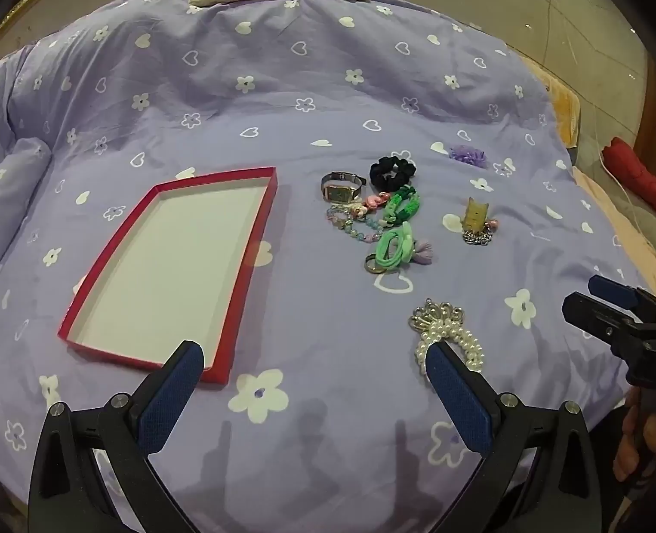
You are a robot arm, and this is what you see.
(1) How far apart, point to point, are point (441, 428) and point (461, 63)? Use cm. Answer in a sentence.
Solution: Between point (441, 428) and point (461, 63), the distance is 76.7 cm.
(2) How far apart, point to point, are point (458, 134) and point (336, 362)? Use cm. Answer in a sentence.
Solution: Between point (458, 134) and point (336, 362), the distance is 60.5 cm.
(3) How far apart, point to point, are point (257, 385) and point (151, 364)? Use cm. Answer in a sentence.
Solution: Between point (257, 385) and point (151, 364), the distance is 8.4 cm.
